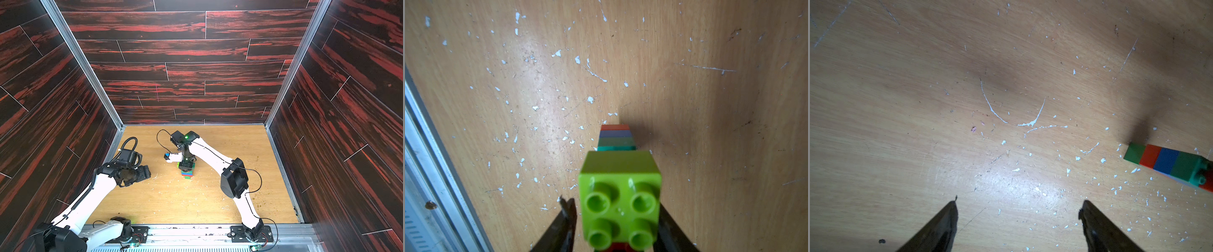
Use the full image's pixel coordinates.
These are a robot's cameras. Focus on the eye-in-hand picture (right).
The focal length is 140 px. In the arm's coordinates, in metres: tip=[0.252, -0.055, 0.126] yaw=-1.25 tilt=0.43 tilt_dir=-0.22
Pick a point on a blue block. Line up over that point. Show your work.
Blue block: at (1167, 160)
Going straight down, the gripper lands at: (996, 153)
Offset right in the image: about 0.218 m
Offset up in the image: about -0.003 m
Image right, in the arm's axes = (cos(yaw), sin(yaw)) = (cos(-1.25), sin(-1.25)) = (0.315, -0.949)
Image up, in the arm's axes = (-sin(yaw), cos(yaw)) = (0.949, 0.315)
Move = offset right * image right + offset up * image up = 0.218 * (0.315, -0.949) + (-0.003) * (0.949, 0.315) = (0.066, -0.208) m
New position = tip + move = (0.252, -0.055) + (0.066, -0.208) = (0.318, -0.263) m
Length of the move = sqrt(0.066^2 + (-0.208)^2) = 0.218 m
Lined up to begin with (within 0.02 m)? 0.218 >= 0.02, so no
